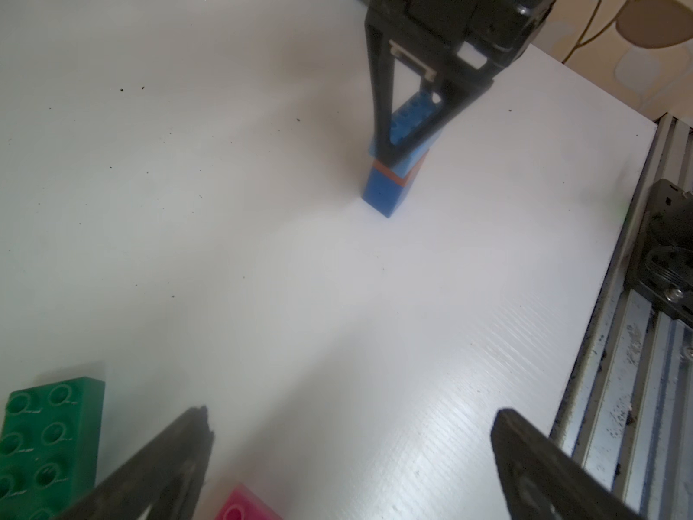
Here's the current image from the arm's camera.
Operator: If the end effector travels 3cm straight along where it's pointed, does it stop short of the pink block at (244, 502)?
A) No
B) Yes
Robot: A
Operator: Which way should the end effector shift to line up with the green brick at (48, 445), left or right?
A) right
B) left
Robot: B
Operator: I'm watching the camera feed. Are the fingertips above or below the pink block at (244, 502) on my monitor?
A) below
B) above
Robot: B
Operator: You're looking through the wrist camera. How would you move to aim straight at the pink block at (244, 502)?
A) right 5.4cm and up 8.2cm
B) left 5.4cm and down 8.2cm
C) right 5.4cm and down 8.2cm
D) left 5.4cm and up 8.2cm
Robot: B
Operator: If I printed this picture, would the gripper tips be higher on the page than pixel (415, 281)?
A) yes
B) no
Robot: B
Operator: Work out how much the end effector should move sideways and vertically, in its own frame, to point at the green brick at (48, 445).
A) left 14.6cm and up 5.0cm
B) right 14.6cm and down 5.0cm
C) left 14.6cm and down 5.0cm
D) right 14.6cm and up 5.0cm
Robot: C
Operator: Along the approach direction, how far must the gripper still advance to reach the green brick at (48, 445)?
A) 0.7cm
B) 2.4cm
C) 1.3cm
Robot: B
